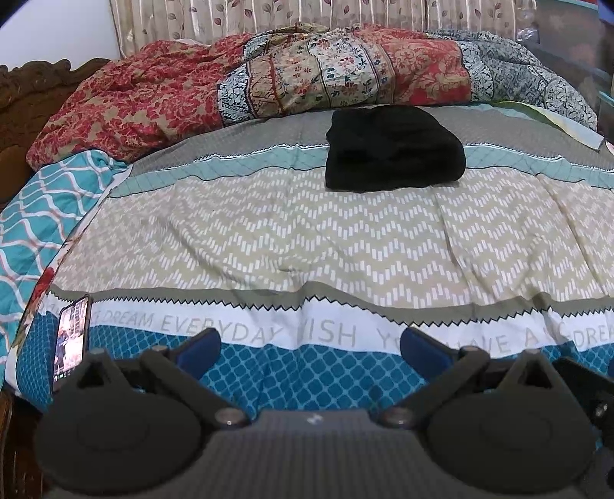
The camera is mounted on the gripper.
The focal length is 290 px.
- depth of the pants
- 36.6 centimetres
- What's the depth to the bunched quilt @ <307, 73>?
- 56.6 centimetres
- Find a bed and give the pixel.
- <268, 238>
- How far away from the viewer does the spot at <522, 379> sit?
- 7.1 centimetres
